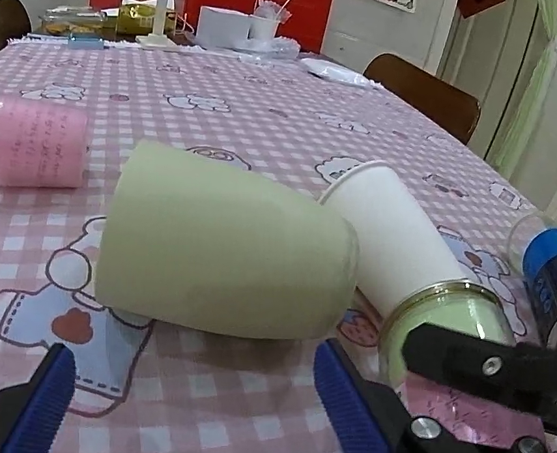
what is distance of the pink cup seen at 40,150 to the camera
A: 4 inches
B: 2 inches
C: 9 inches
C
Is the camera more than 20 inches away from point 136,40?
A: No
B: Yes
B
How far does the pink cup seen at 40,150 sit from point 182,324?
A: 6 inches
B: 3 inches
A
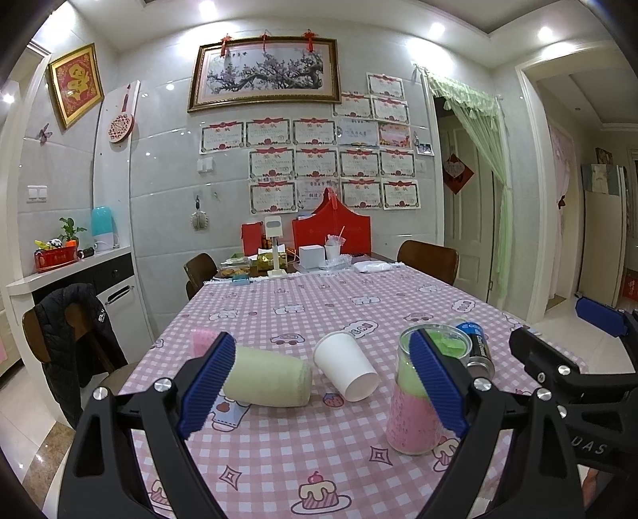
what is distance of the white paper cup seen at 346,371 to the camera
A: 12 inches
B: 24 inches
A
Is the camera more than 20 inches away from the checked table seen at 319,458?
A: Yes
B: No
B
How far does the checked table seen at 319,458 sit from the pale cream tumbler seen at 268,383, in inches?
4 inches
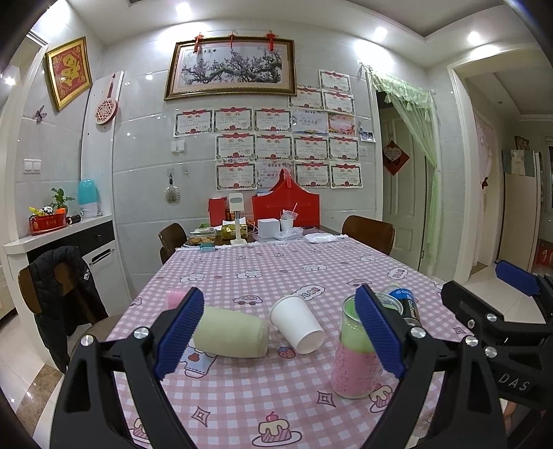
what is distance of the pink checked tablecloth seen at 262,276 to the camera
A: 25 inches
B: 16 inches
A
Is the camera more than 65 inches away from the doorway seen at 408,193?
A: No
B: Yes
B
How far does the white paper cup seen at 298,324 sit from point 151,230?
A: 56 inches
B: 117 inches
A
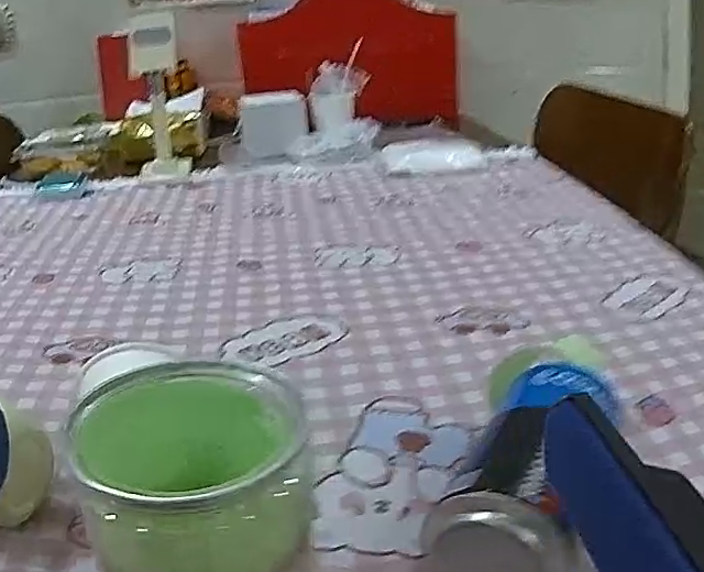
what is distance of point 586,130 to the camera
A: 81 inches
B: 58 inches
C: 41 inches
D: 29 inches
C
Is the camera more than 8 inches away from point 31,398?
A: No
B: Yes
B
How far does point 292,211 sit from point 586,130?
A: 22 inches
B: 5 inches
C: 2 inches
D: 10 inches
A
